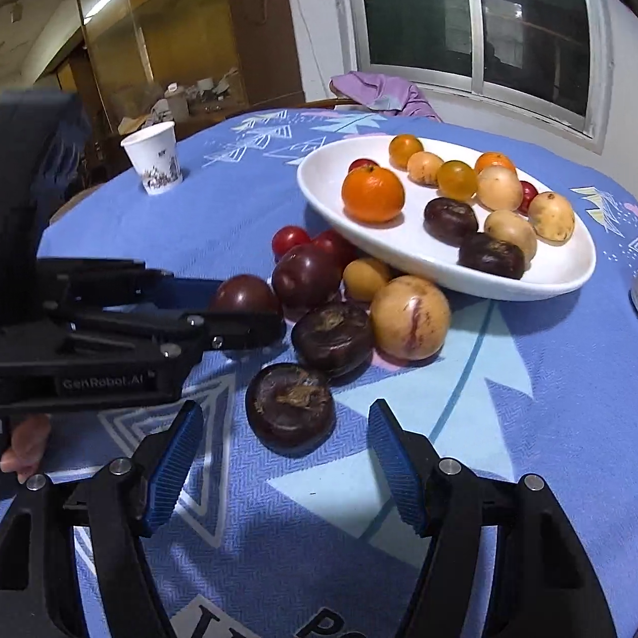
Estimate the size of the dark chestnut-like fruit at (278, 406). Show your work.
Physical size ≈ 3.8 cm
Opposite edges: (246, 412), (332, 398)
Size in pixels = sqrt((332 - 246)^2 + (412 - 398)^2) = 87 px
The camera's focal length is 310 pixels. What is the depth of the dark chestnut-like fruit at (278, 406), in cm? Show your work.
Distance from the camera = focal length * physical size / size in pixels = 310 * 3.8 / 87 = 13.5 cm
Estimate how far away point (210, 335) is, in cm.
12.6
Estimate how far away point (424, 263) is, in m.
0.139
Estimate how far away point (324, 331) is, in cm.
14.9
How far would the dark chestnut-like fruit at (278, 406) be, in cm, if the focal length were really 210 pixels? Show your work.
Distance from the camera = focal length * physical size / size in pixels = 210 * 3.8 / 87 = 9.2 cm
